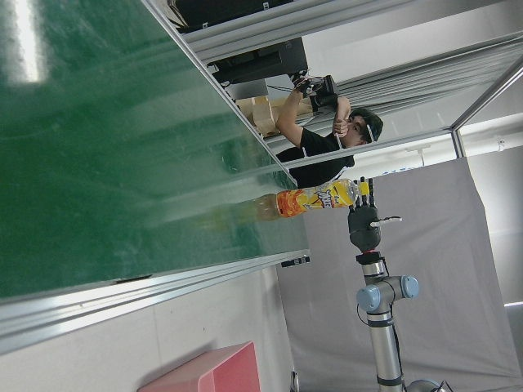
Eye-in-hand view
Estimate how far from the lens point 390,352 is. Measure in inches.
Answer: 46.8 inches.
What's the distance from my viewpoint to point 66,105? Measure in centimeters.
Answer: 19.5 centimeters.
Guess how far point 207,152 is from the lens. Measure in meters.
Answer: 0.428 meters.
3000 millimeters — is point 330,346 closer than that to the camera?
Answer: Yes.
